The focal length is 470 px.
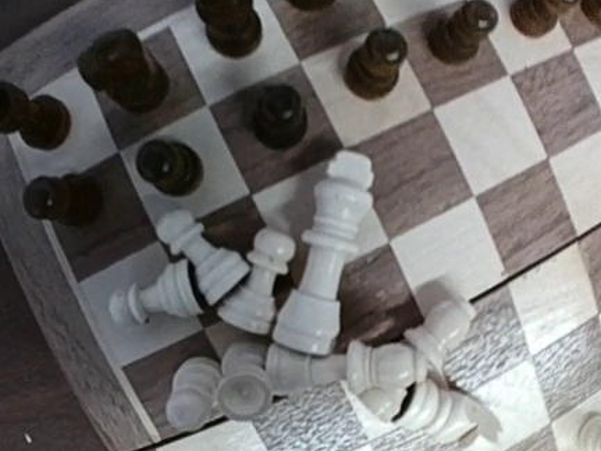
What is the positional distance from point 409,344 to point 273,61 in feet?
0.302

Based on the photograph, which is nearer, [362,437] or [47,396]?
[362,437]

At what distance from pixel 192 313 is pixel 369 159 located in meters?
0.064

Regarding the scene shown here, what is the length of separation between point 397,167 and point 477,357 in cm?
6.6

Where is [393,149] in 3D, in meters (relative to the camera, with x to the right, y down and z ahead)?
(0.028, -0.023, 0.137)

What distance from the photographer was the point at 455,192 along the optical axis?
13.8 centimetres

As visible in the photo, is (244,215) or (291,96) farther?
(244,215)

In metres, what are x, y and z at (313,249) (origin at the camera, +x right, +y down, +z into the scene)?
(0.004, 0.007, 0.126)

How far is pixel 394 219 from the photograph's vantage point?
0.138 m

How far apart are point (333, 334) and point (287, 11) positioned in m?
0.097

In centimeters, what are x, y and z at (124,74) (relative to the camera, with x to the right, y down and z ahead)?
(-4.3, -3.7, 10.5)

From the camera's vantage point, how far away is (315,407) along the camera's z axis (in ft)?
0.455

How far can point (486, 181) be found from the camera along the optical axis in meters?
0.139

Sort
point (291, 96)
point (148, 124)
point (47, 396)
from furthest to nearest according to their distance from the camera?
point (47, 396)
point (148, 124)
point (291, 96)

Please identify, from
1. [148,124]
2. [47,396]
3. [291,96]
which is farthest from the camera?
[47,396]

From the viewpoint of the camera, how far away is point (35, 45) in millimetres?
132

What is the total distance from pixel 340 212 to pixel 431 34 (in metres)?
0.064

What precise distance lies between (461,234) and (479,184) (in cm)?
1.7

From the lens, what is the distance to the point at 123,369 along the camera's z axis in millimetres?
136

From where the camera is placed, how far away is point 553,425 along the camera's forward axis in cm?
14.3

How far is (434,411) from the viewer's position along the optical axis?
12.5 centimetres

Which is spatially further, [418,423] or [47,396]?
[47,396]

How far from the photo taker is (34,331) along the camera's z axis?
16.0 centimetres
